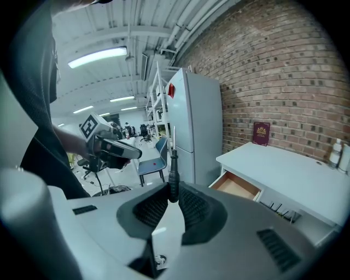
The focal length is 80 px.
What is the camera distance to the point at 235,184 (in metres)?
0.521

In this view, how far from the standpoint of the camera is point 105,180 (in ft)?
4.757

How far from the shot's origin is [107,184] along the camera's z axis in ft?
4.292

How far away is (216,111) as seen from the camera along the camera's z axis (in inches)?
35.35

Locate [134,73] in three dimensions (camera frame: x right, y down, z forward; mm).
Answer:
(-1400, -2399, 2250)

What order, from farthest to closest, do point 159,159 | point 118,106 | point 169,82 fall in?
1. point 118,106
2. point 159,159
3. point 169,82

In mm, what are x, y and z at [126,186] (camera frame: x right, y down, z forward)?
(-808, 760, 1195)

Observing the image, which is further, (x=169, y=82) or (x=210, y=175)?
(x=210, y=175)

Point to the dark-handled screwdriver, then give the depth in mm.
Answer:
[172,175], 112 mm

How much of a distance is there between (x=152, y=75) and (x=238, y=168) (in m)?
3.090

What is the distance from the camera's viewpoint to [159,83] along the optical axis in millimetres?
1078

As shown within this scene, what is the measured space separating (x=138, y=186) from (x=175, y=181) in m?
1.562

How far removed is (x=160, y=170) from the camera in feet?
3.598

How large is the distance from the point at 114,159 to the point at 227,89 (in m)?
1.268

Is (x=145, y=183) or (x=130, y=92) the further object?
(x=130, y=92)

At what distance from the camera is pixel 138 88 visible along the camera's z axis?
3513 millimetres

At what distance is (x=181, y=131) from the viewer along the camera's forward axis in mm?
920

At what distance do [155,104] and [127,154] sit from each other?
1.732m
